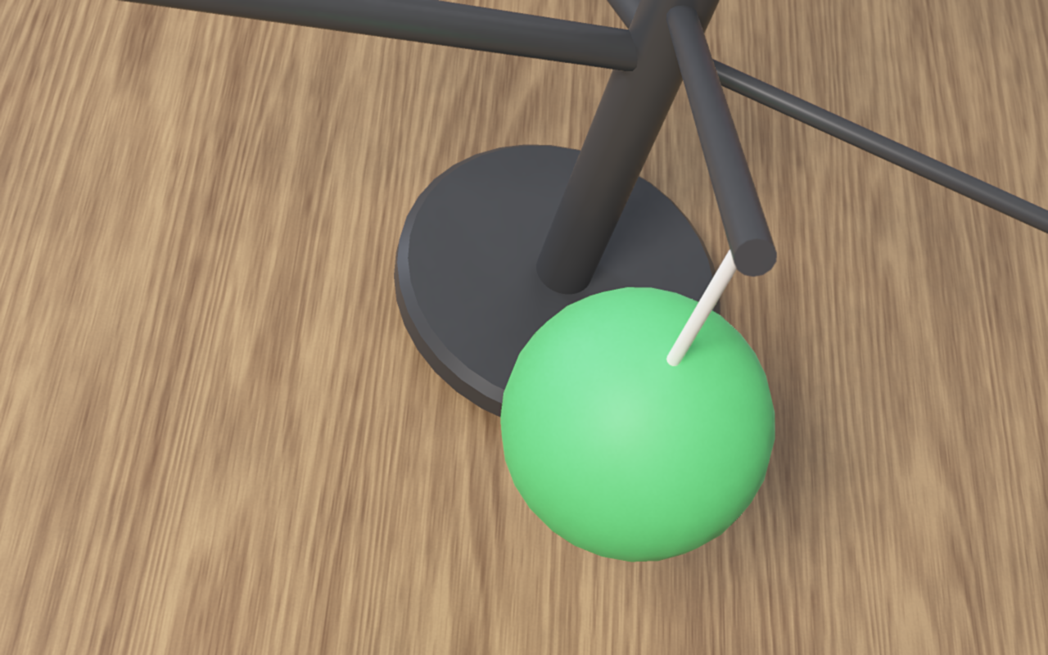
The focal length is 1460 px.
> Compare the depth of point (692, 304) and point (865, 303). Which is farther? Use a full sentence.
Comparing how far point (692, 304) and point (865, 303) are from the camera, the farther is point (865, 303).
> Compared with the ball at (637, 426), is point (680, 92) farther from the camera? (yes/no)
Yes.
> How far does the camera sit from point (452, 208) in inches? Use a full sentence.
As far as I can tell, point (452, 208) is 18.9 in from the camera.
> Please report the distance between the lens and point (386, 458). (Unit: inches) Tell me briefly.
Point (386, 458) lies at roughly 17.4 in from the camera.
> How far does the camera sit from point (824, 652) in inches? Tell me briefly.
Point (824, 652) sits 17.3 in from the camera.
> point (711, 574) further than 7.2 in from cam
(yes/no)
Yes.
